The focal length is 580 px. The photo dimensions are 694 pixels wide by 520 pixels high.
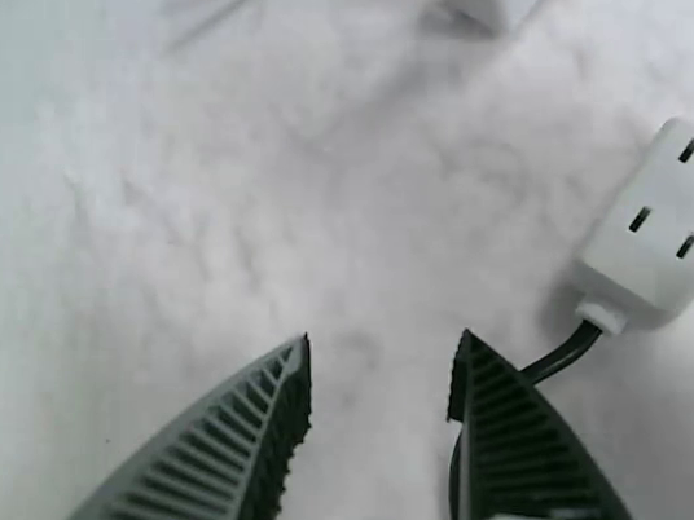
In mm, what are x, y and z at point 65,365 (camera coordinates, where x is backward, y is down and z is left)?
(-192, 34, 92)

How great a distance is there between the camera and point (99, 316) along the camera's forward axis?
0.19 metres

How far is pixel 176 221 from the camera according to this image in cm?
19.6

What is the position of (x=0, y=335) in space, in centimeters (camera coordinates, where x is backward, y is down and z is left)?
(-20.2, 2.6, 11.9)

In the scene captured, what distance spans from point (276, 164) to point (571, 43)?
99 millimetres

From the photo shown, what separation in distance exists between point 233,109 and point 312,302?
0.07m

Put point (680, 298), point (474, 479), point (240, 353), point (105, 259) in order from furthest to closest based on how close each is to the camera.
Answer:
1. point (105, 259)
2. point (240, 353)
3. point (680, 298)
4. point (474, 479)

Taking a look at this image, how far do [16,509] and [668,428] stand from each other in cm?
18.9

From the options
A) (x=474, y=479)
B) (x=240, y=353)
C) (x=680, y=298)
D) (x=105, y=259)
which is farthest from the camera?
(x=105, y=259)

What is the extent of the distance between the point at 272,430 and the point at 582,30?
151mm

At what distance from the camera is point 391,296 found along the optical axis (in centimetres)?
17.1

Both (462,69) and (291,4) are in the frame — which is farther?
(291,4)

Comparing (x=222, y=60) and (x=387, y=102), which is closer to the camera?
(x=387, y=102)

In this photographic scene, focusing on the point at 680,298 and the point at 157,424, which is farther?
the point at 157,424

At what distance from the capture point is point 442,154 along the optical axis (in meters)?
0.18

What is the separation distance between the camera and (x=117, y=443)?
0.593 ft

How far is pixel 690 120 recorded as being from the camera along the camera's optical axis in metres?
0.16

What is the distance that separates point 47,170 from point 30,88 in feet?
0.13

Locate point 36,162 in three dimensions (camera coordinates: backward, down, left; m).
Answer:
(-0.218, -0.036, 0.115)

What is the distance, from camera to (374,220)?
0.18m

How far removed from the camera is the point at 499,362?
11.4 cm

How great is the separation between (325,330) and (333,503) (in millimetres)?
47

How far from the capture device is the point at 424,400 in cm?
16.1
